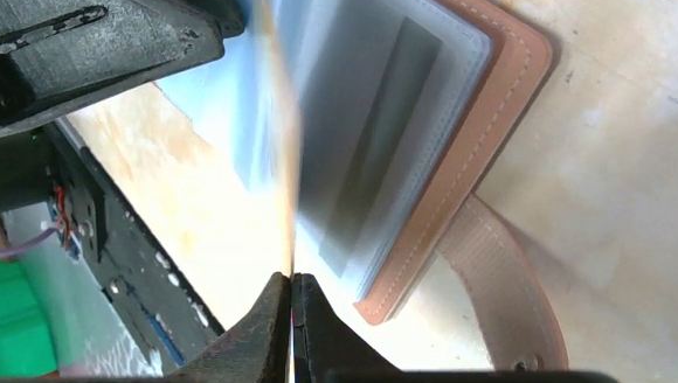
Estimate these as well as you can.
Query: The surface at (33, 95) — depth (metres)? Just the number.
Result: 0.161
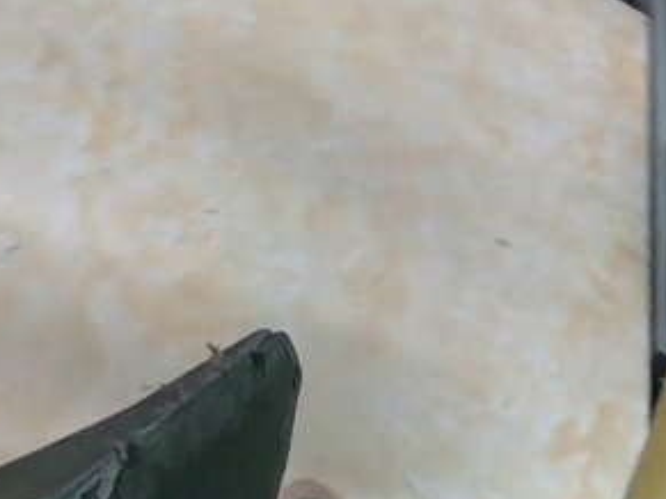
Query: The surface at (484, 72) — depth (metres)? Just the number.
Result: 0.563
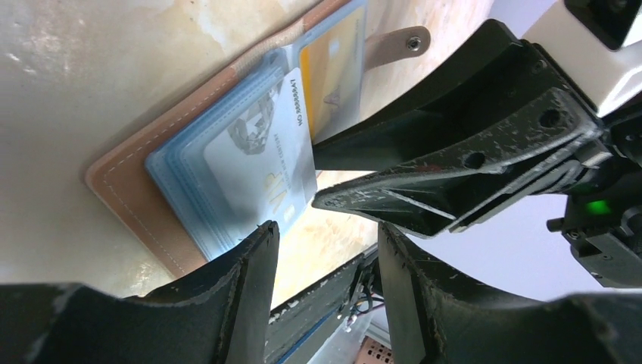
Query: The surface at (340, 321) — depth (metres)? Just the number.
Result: 0.467
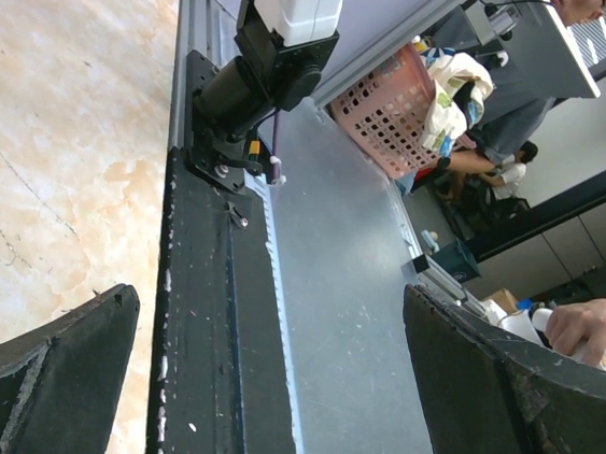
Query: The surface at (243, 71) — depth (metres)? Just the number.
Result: 0.435
